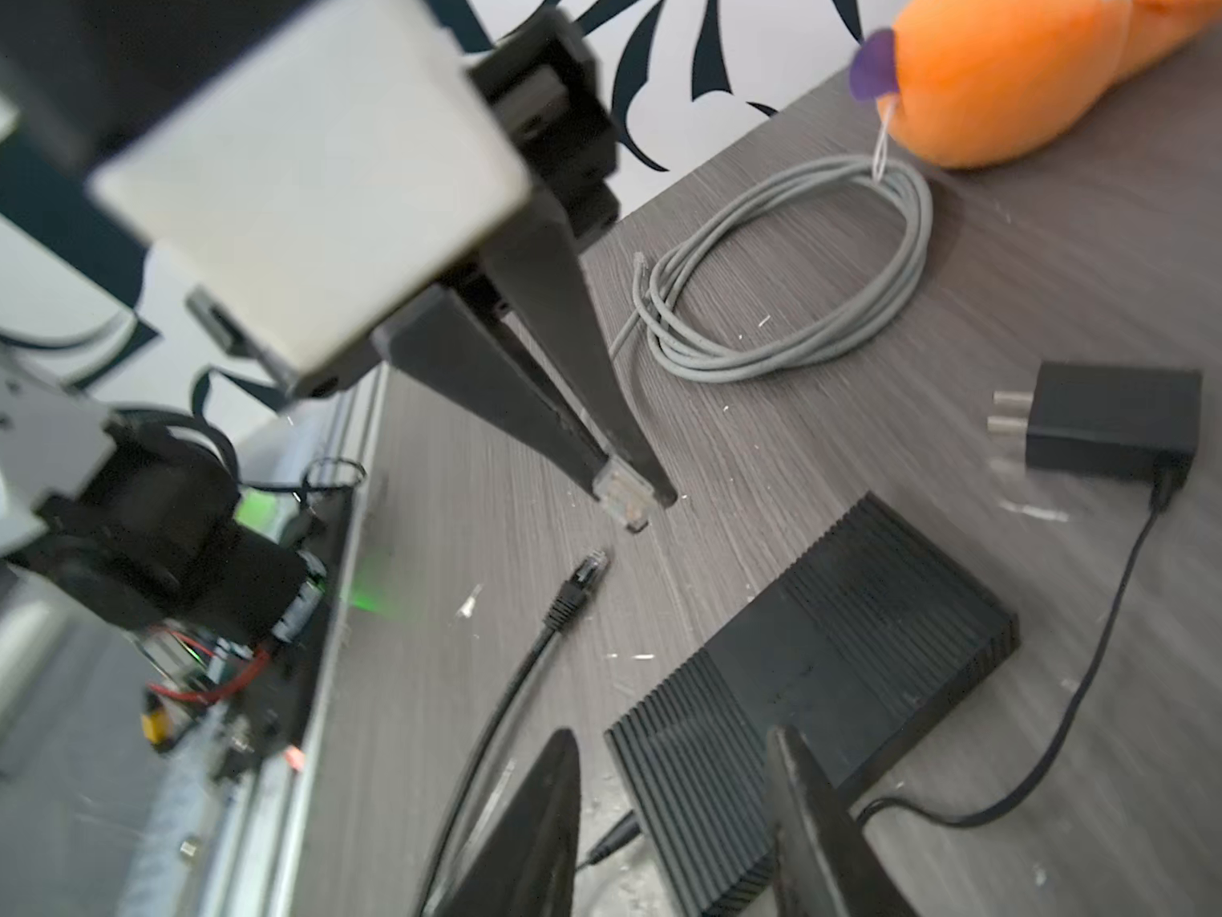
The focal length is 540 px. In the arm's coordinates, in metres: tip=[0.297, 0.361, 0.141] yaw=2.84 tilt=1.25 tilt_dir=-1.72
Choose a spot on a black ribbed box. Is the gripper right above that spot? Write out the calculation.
Black ribbed box: at (872, 634)
Where the gripper would land: (838, 855)
Error right in the image ≈ 0.030 m
Error up in the image ≈ 0.054 m
Image right, in the arm's axes = (cos(yaw), sin(yaw)) = (cos(2.84), sin(2.84)) = (-0.955, 0.297)
Image up, in the arm's axes = (-sin(yaw), cos(yaw)) = (-0.297, -0.955)
Move = error right × image right + error up × image up = 0.030 × (-0.955, 0.297) + 0.054 × (-0.297, -0.955) = (-0.045, -0.043) m
Target = tip + move = (0.297, 0.361) + (-0.045, -0.043) = (0.252, 0.318) m
Length of the move = √((-0.045)² + (-0.043)²) = 0.062 m
Lined up (within 0.02 m)? 0.062 ≥ 0.02, so no
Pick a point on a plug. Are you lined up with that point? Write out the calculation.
Plug: at (1107, 420)
Where the gripper would land: (838, 855)
Error right in the image ≈ 0.129 m
Error up in the image ≈ 0.109 m
Image right, in the arm's axes = (cos(yaw), sin(yaw)) = (cos(2.84), sin(2.84)) = (-0.955, 0.297)
Image up, in the arm's axes = (-sin(yaw), cos(yaw)) = (-0.297, -0.955)
Move = error right × image right + error up × image up = 0.129 × (-0.955, 0.297) + 0.109 × (-0.297, -0.955) = (-0.156, -0.066) m
Target = tip + move = (0.297, 0.361) + (-0.156, -0.066) = (0.141, 0.295) m
Length of the move = √((-0.156)² + (-0.066)²) = 0.169 m
Lined up (within 0.02 m)? 0.169 ≥ 0.02, so no
